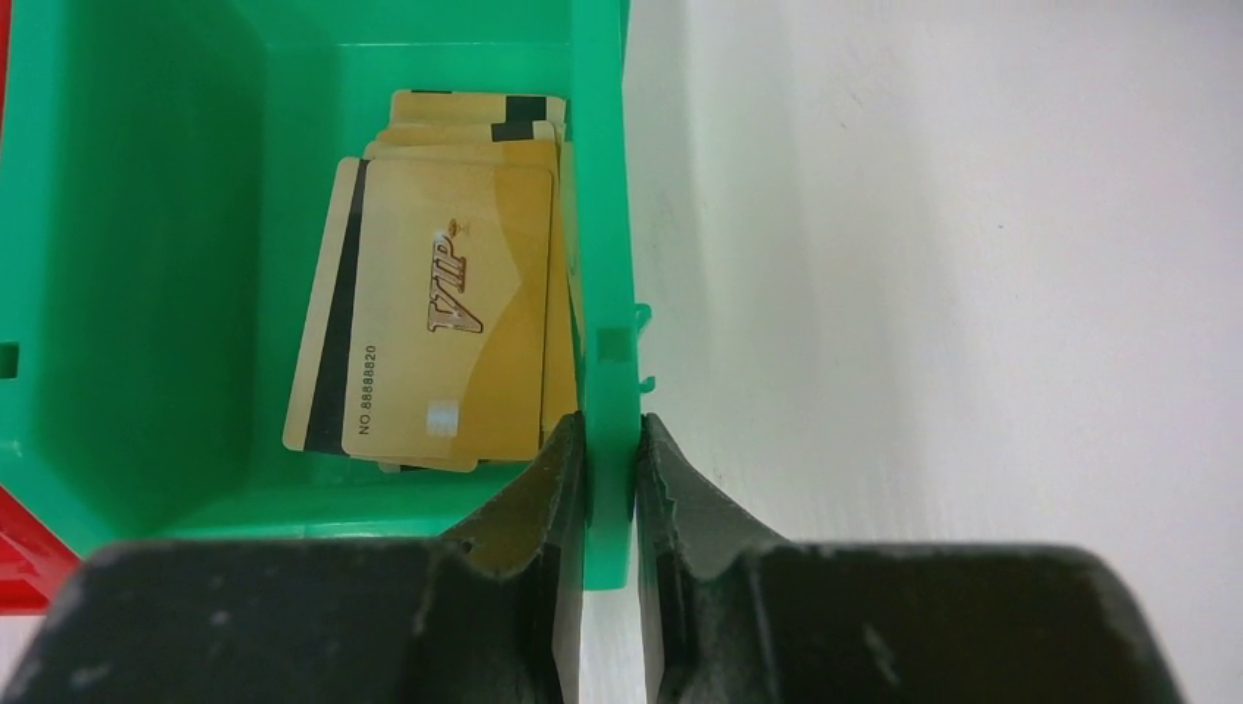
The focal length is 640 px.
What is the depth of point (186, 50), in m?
0.162
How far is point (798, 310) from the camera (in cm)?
20.3
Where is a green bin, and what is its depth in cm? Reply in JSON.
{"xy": [192, 109], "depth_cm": 16.3}
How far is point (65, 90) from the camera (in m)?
0.125
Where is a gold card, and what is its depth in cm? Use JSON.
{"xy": [446, 326], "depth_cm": 17.4}
